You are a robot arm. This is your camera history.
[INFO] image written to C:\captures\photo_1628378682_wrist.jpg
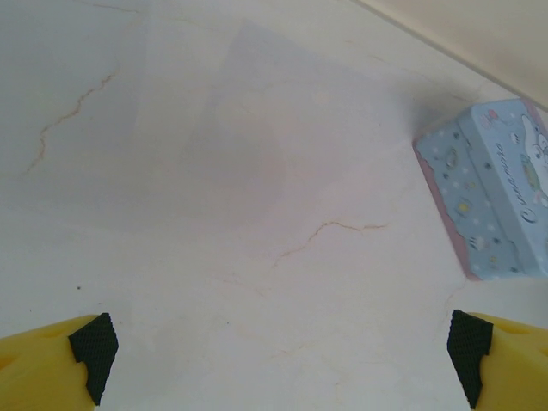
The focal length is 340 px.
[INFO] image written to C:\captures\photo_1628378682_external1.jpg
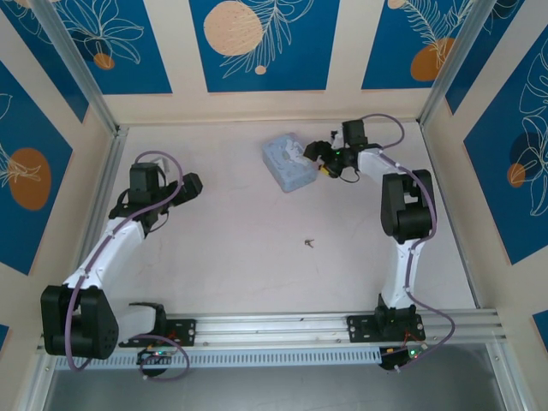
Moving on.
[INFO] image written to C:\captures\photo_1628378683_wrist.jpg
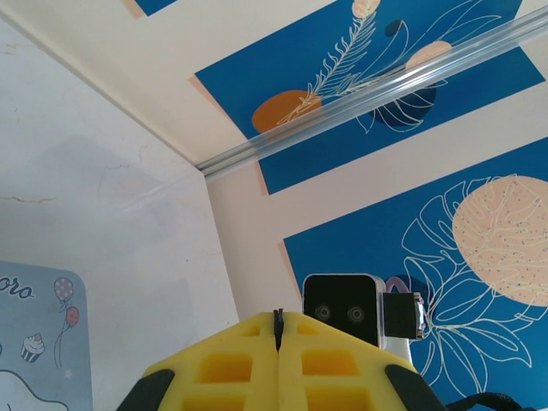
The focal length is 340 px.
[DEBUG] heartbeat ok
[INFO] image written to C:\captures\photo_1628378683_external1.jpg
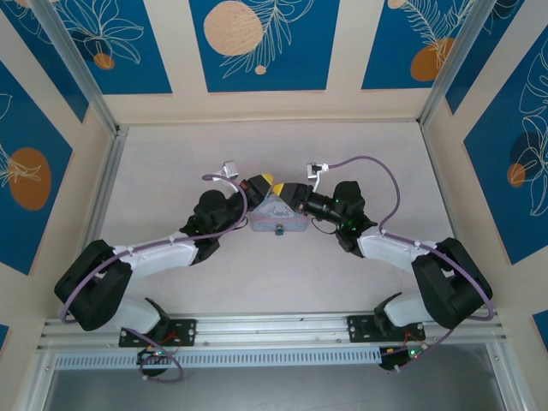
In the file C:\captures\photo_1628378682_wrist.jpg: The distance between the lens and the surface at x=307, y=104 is 0.33 meters.
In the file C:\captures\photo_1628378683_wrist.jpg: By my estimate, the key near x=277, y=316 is 0.09 meters from the camera.
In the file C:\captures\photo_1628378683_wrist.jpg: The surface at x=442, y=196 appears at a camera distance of 0.67 meters.
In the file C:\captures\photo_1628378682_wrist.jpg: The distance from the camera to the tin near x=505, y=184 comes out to 0.31 meters.
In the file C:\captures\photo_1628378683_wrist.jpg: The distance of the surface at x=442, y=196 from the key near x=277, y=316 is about 0.68 meters.
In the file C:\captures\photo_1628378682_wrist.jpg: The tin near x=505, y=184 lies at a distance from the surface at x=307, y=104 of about 0.20 meters.
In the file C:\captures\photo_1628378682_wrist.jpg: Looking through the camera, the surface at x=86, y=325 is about 0.08 meters away.
